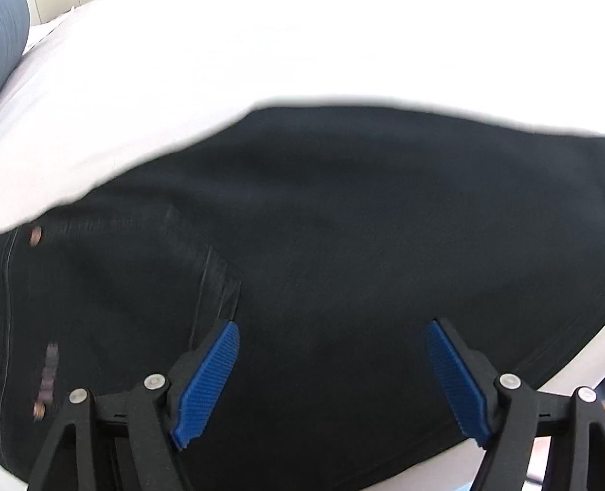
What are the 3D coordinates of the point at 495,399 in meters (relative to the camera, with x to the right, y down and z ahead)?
(0.053, 0.044, 0.063)

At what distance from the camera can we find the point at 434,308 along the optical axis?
162 mm

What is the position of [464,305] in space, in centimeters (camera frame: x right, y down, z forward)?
(9.7, 3.7, 16.0)

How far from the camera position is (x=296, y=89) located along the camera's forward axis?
0.25 metres

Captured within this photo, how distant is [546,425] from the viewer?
5.2 cm

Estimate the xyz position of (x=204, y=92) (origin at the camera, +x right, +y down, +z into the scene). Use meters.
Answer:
(-0.096, -0.144, 0.249)

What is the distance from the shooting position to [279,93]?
250 millimetres

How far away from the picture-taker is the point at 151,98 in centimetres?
24.6

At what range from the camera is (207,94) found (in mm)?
249

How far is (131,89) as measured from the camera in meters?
0.24

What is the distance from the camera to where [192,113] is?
247 millimetres

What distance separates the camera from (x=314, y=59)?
0.25m
